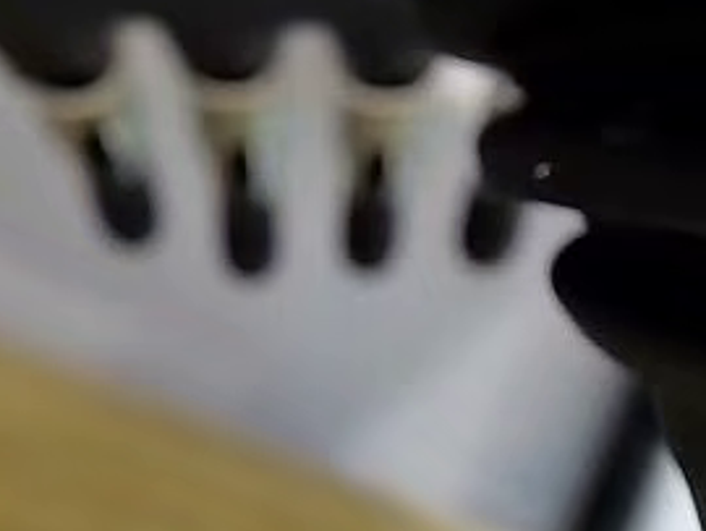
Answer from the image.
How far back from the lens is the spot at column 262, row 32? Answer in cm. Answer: approx. 10.7 cm
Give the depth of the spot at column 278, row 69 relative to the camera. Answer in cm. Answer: approx. 12.5 cm
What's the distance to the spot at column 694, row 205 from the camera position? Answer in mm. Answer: approx. 66 mm
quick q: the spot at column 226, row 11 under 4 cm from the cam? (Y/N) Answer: N
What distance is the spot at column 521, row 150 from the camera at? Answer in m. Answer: approx. 0.075 m
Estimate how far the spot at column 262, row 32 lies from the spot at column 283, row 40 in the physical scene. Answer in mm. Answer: approx. 4 mm
